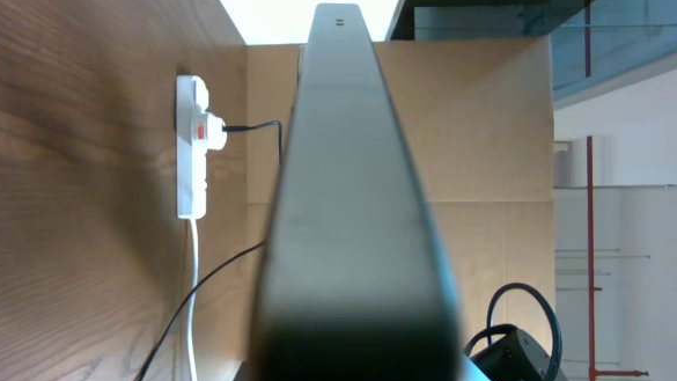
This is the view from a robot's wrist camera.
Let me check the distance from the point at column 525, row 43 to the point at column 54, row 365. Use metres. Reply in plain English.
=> Measured in 3D, the distance from the point at column 525, row 43 to the point at column 54, row 365 is 1.080 m.
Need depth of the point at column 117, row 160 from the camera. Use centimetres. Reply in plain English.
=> The camera is separated from the point at column 117, row 160 by 38.8 cm.
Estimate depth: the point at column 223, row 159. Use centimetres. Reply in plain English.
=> From the lens, the point at column 223, row 159 is about 77.9 cm away.
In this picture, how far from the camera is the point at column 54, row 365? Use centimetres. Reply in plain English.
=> From where the picture was taken, the point at column 54, row 365 is about 29.8 cm away.
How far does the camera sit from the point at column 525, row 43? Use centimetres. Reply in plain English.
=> The z-distance from the camera to the point at column 525, row 43 is 94.3 cm.
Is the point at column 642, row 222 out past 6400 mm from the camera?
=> No
